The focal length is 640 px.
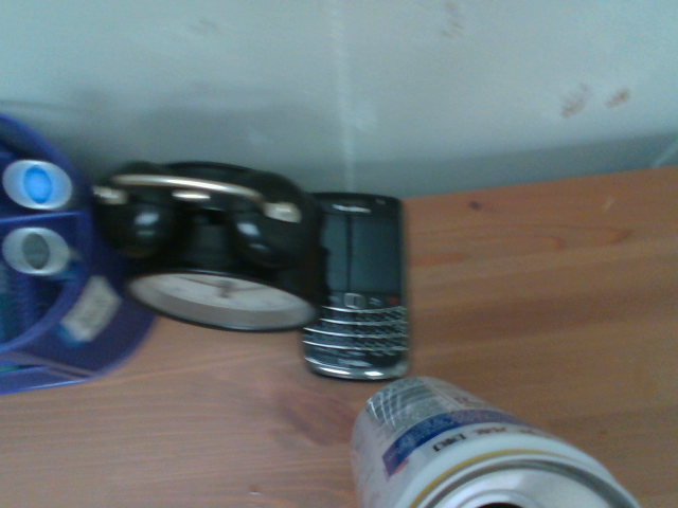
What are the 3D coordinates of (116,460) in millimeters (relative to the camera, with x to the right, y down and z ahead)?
(-123, 117, 354)

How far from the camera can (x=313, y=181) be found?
1.457 ft

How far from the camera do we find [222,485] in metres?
0.351

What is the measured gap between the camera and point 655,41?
13.40 inches

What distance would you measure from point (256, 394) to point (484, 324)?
136mm

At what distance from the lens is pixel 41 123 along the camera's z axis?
359 mm

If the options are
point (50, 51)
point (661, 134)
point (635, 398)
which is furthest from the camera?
point (661, 134)

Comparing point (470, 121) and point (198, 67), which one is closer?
point (198, 67)

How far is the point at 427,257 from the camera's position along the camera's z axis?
14.97 inches

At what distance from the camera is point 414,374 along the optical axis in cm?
36.4

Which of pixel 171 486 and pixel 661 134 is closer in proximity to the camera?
pixel 171 486

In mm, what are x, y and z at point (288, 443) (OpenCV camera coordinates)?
(-29, 109, 357)

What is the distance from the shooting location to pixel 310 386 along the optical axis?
36.5 cm

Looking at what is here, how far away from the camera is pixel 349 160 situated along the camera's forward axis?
0.422 meters

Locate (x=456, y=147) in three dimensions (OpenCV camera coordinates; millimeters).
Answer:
(76, -66, 421)

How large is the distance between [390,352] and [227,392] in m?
0.095

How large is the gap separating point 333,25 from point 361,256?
129 millimetres

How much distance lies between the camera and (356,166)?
43.2 centimetres

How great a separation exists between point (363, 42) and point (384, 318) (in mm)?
149

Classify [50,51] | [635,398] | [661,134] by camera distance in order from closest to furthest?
[50,51], [635,398], [661,134]

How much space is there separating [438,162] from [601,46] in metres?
0.129

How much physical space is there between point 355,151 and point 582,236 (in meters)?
0.148
